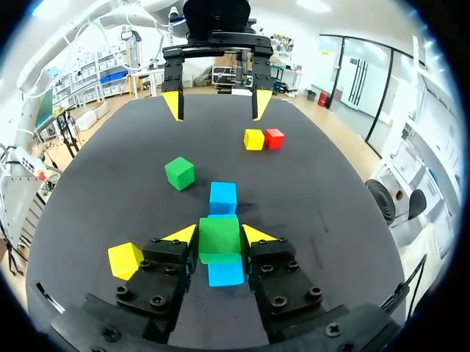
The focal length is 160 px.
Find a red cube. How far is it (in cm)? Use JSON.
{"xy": [273, 138], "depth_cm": 28.4}
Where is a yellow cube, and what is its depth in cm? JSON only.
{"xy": [255, 140], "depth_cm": 27.9}
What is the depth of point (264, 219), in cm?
18.6
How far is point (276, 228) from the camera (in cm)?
17.7
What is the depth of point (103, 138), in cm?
29.7
